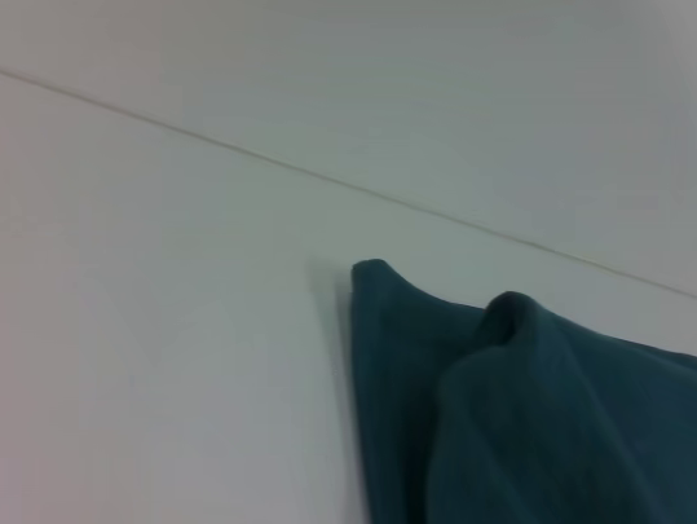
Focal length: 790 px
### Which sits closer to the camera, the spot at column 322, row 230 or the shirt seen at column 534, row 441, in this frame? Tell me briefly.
The shirt seen at column 534, row 441.

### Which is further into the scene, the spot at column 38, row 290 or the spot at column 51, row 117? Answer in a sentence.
The farther one is the spot at column 51, row 117.

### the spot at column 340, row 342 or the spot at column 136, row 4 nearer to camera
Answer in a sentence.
The spot at column 340, row 342 is closer.

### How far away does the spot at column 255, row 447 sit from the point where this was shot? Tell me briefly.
22.4 centimetres from the camera.

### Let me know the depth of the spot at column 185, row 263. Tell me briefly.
About 26.3 centimetres.

